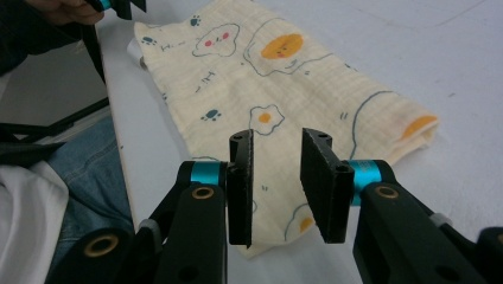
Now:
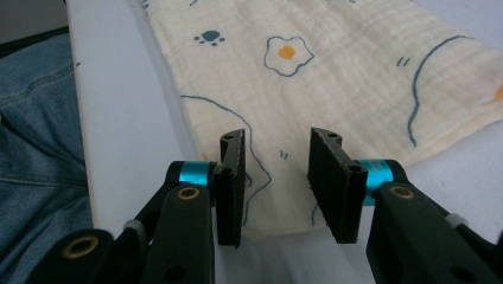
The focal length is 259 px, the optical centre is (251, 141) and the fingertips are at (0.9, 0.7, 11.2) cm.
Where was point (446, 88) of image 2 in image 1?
[372, 132]
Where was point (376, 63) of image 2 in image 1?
[327, 118]
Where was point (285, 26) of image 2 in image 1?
[263, 98]
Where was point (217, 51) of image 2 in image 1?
[216, 124]
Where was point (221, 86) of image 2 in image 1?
[219, 149]
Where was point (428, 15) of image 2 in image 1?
[360, 78]
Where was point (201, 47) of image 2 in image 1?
[205, 123]
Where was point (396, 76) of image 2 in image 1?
[341, 127]
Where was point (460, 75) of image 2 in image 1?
[381, 121]
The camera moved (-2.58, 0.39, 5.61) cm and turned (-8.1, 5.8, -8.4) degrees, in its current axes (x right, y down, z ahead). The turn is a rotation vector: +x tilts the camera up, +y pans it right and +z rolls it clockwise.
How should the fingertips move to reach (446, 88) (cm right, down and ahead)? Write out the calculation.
Same point in image 1: (372, 132)
Lens distortion: small
Corrected for the turn = (372, 132) rotated by (8.1, -5.8, 8.4) degrees = (345, 112)
Shift in x = 345 − 446 = -101 px
Pixels from centre = 345 − 251 = 94 px
Depth = (focal length × move right − pixels from centre × move ahead) / shift = (259 × (-2.58) − 94 × 5.61) / (-101) = (-668.22 − 527.34) / (-101) = -1195.56 / (-101) = 11.8 cm
Right of the camera ≈ 9.0 cm
Down from the camera ≈ -2.5 cm
From the fingertips = (right, down, depth) − fingertips = (9.0, -2.5, 11.8) − (0.9, 0.7, 11.2) = (8.1, -3.2, 0.6) cm
If I closed now, would that point be between the fingertips? no
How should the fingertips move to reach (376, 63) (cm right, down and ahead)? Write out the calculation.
Same point in image 1: (327, 118)
Lens distortion: small
Corrected for the turn = (327, 118) rotated by (8.1, -5.8, 8.4) degrees = (306, 91)
Shift in x = 306 − 376 = -70 px
Pixels from centre = 306 − 251 = 55 px
Depth = (focal length × move right − pixels from centre × move ahead) / shift = (259 × (-2.58) − 55 × 5.61) / (-70) = (-668.22 − 308.55) / (-70) = -976.77 / (-70) = 14.0 cm
Right of the camera = (x − centre x) × depth / focal length = (376 − 251) × 14.0 / 259 = 6.8 cm
Down from the camera = (y − centre y) × depth / focal length = (63 − 141) × 14.0 / 259 = -4.2 cm
From the fingertips = (right, down, depth) − fingertips = (6.8, -4.2, 14.0) − (0.9, 0.7, 11.2) = (5.9, -4.9, 2.8) cm
If I closed now, would that point be between the fingertips? no
